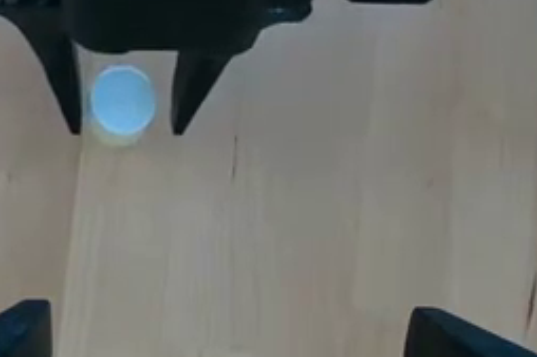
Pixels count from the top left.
Query: Compute the depth of the white cap near <123, 104> in camera coordinates. Report lengths in inches. Reply in plain English.
Result: The depth of the white cap near <123, 104> is 10.7 in.
Query: the white cap near <123, 104> how wide
Report lengths in inches. Reply in plain English.
Result: The real width of the white cap near <123, 104> is roughly 1.0 in.
